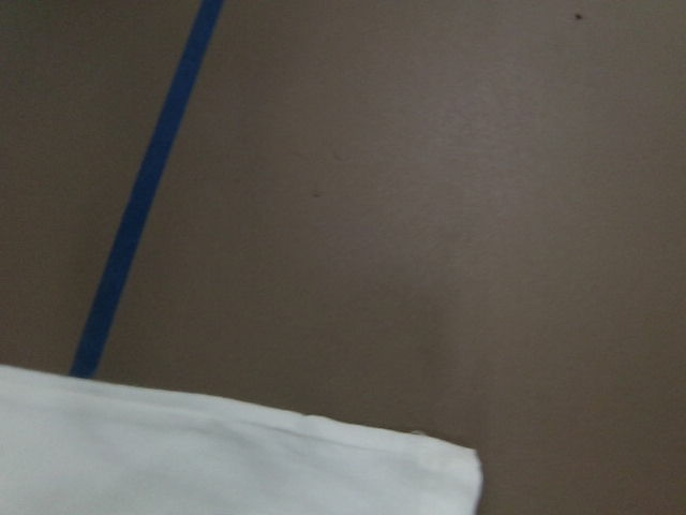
the depth at the point at <354, 298>? around 0.217 m
what is distance of the point at <348, 130> to the camera around 0.234 m
How far back from the lens is the point at <10, 397>? around 0.188 m
0.08 m: is the point at <43, 466> farther than that from the camera? yes
